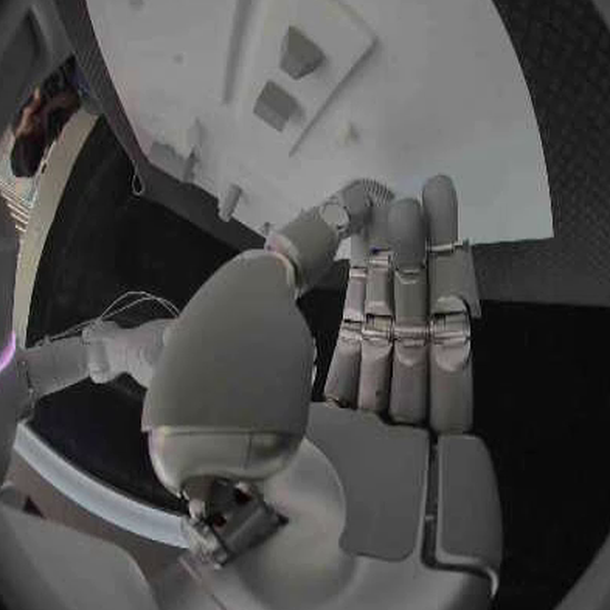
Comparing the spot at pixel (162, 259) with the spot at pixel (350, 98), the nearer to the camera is the spot at pixel (350, 98).
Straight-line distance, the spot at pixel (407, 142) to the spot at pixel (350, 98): 4 cm.
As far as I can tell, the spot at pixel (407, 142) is 11 cm from the camera.
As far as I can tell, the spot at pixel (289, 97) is 10 cm from the camera.
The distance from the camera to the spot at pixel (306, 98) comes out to 10 cm.
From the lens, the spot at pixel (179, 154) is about 21 cm away.
